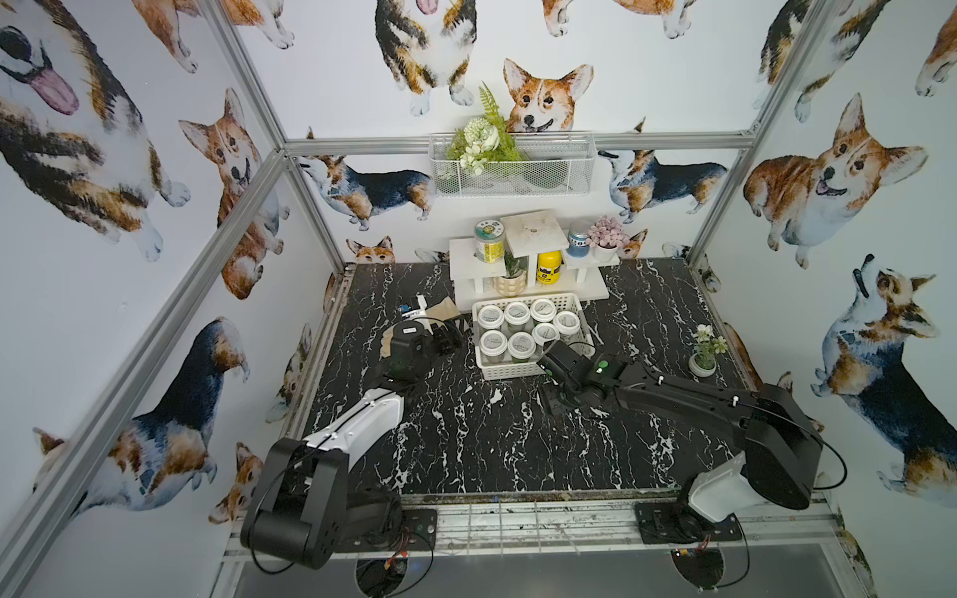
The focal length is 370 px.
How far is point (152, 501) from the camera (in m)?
0.582
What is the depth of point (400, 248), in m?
1.237
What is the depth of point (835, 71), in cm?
75.0
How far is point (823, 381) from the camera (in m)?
0.790
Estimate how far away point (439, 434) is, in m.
0.883
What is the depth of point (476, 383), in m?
0.963
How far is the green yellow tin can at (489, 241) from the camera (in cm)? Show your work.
Edge pixels: (489, 219), (489, 263)
Real size ≈ 11.6 cm
Apparent size = 263 − 219 = 44 px
Depth = focal length × real size ÷ apparent size = 370 × 11.6 ÷ 44 = 97.5 cm
